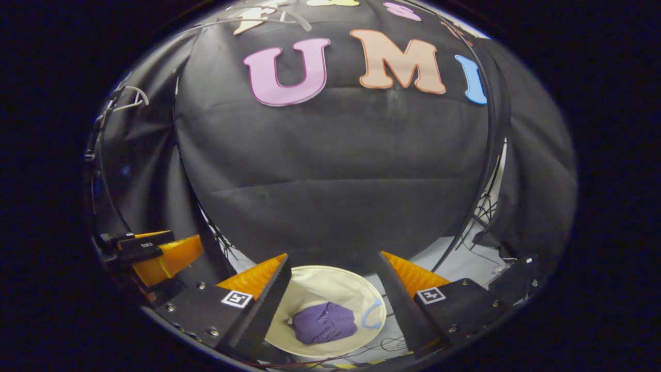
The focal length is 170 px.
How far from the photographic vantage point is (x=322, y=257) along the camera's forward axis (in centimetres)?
71.3

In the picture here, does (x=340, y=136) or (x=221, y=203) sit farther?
(x=221, y=203)

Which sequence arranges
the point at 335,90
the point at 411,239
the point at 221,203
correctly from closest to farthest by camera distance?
the point at 335,90, the point at 221,203, the point at 411,239

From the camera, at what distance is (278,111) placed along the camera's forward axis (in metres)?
0.455

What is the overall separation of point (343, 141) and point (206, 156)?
0.491 metres

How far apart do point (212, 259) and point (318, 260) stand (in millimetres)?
505

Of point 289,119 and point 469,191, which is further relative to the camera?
point 469,191

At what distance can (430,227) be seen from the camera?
2.224 ft

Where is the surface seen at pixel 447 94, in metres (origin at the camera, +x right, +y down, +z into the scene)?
(0.428, -0.400, 0.397)

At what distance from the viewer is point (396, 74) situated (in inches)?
14.88

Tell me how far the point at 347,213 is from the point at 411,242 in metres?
0.402

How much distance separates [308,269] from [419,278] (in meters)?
0.448

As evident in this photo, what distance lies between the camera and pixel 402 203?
0.601 m

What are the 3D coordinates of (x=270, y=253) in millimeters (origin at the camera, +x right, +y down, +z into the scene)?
(-287, 343, 695)

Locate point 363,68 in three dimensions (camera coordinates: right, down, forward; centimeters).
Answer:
(10.1, -42.7, 37.7)

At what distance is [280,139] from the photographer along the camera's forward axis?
1.622 ft

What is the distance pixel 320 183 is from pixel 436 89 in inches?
22.83

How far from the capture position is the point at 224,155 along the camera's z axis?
49.3cm

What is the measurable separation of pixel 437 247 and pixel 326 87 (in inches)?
50.88

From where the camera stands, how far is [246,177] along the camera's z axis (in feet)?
1.750

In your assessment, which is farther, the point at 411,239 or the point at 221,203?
the point at 411,239

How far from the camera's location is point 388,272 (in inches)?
4.34

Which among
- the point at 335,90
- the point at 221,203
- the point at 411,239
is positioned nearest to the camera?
the point at 335,90
